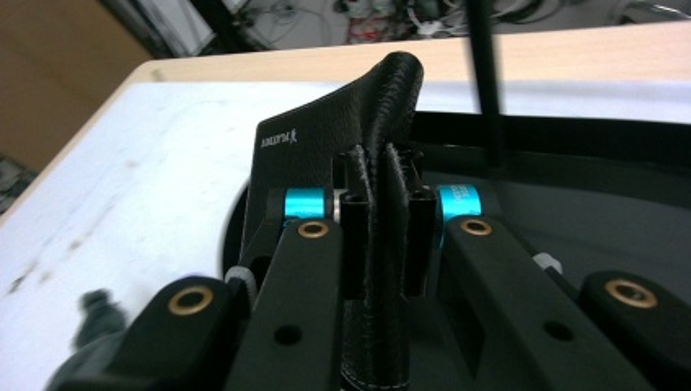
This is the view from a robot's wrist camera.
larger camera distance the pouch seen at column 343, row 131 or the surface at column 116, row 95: the surface at column 116, row 95
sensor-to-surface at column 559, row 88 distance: 24 cm
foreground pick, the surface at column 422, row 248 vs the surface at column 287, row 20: the surface at column 422, row 248
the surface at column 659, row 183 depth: 16 cm
